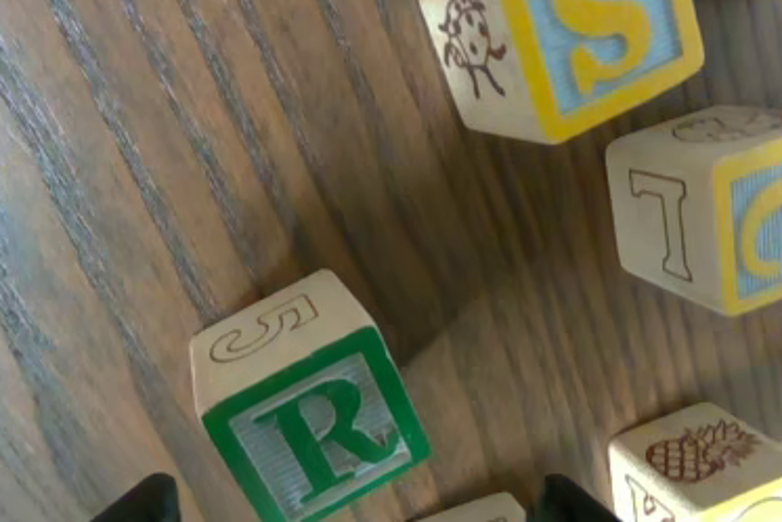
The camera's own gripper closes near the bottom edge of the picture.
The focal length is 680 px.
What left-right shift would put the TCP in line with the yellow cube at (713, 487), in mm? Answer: Right by 75 millimeters
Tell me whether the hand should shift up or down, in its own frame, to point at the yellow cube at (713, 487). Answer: Down
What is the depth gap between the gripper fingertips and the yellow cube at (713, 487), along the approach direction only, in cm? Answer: Roughly 3.5 centimeters
